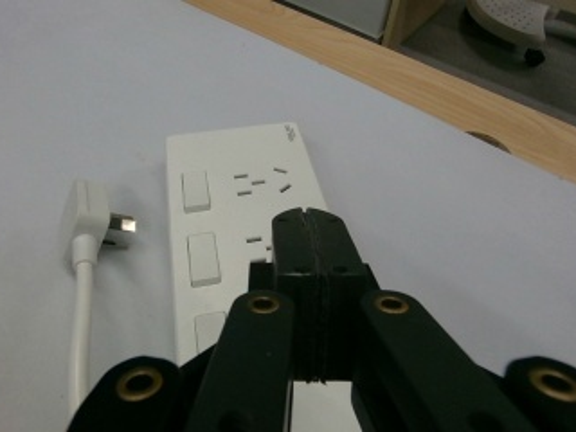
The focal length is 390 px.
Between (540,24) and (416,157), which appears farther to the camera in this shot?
(540,24)

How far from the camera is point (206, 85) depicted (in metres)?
0.313

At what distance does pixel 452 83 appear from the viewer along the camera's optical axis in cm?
36.9

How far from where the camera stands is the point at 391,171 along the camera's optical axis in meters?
0.267

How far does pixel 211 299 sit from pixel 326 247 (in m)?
0.105

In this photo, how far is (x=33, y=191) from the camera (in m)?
0.239

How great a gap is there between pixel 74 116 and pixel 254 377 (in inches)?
11.54

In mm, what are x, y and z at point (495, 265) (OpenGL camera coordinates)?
(119, -28, -228)

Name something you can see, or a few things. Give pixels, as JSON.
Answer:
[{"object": "white cable", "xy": [80, 324]}]

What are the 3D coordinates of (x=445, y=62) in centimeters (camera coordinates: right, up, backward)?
(58.9, 57.8, -148.6)

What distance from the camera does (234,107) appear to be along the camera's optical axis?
29.9cm

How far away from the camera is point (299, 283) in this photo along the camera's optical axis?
0.078 metres

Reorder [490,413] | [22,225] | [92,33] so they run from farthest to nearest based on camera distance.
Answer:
[92,33] → [22,225] → [490,413]

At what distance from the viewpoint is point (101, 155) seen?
0.855 ft

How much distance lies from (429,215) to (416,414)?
0.685 feet

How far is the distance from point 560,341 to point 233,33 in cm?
34.0

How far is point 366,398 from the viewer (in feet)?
0.239
